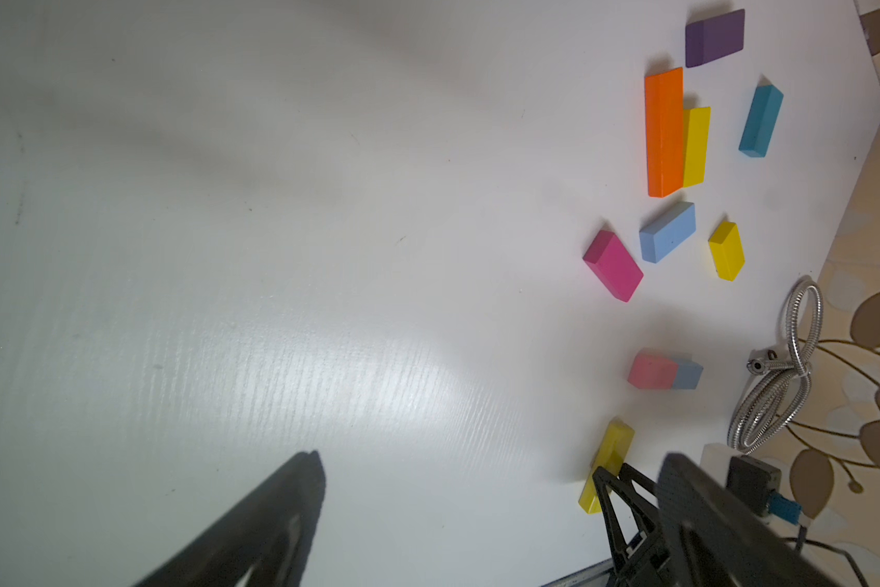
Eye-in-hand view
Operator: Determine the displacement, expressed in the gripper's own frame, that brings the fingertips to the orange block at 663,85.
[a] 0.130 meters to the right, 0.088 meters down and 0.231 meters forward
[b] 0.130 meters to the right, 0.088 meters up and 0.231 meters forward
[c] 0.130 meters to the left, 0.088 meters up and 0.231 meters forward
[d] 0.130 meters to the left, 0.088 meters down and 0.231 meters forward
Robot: [b] 0.130 meters to the right, 0.088 meters up and 0.231 meters forward
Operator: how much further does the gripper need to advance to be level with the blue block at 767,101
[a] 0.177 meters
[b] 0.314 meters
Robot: [b] 0.314 meters
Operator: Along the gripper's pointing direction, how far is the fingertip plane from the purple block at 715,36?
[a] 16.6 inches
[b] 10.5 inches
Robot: [b] 10.5 inches
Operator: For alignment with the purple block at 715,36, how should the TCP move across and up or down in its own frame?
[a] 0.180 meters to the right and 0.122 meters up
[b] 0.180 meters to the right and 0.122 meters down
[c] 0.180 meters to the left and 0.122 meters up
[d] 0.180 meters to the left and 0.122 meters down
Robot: [a] 0.180 meters to the right and 0.122 meters up
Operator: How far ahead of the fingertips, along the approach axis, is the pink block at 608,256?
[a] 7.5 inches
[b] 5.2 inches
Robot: [a] 7.5 inches
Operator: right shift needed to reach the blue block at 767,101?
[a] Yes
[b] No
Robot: [a] Yes
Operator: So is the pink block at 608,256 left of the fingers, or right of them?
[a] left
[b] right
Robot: [b] right
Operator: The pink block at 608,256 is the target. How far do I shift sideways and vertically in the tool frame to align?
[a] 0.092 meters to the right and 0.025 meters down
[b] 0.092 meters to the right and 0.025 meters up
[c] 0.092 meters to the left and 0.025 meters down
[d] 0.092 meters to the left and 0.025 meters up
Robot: [a] 0.092 meters to the right and 0.025 meters down
